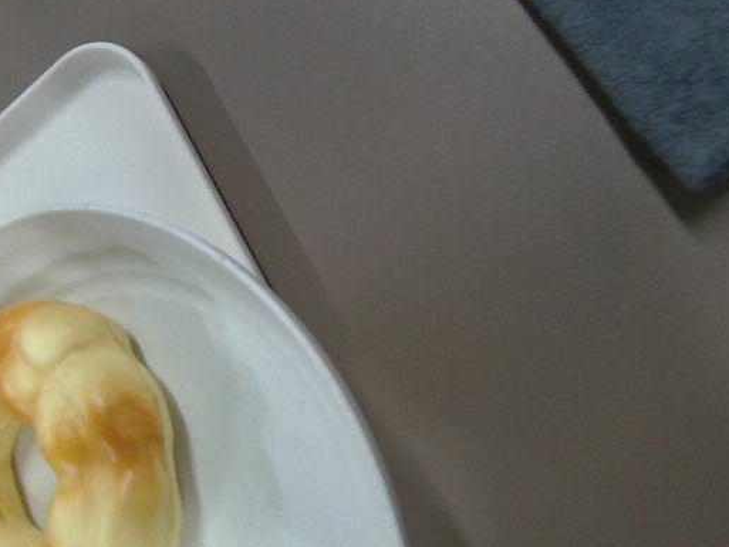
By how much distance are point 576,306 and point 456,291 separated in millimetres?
41

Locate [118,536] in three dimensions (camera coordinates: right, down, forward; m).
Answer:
(-0.071, 0.076, 0.191)

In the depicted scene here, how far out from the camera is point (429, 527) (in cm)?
24.2

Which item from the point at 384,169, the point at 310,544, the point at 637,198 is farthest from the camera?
the point at 384,169

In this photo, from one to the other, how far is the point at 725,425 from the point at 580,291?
0.059 m

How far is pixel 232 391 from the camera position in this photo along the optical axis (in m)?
0.205

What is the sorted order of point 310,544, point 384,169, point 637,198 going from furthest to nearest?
point 384,169 > point 637,198 > point 310,544

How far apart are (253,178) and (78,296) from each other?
81 mm

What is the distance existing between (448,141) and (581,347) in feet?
0.278

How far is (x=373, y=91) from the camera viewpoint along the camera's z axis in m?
0.245

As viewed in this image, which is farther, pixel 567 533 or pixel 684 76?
pixel 567 533

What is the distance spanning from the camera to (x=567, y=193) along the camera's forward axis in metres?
0.222

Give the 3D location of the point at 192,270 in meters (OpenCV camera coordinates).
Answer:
(-0.052, -0.001, 0.198)

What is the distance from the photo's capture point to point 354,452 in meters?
0.176

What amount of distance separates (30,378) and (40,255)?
0.041 meters

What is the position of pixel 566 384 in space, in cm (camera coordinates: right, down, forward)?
(6.8, 3.7, 22.4)

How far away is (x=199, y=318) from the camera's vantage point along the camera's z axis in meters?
0.206

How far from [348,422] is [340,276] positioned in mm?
88

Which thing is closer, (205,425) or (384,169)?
(205,425)

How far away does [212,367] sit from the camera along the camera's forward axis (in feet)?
0.680

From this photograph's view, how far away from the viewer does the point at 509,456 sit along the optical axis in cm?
23.1

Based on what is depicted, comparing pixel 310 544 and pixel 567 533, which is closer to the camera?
pixel 310 544

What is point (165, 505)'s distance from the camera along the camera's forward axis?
0.662ft
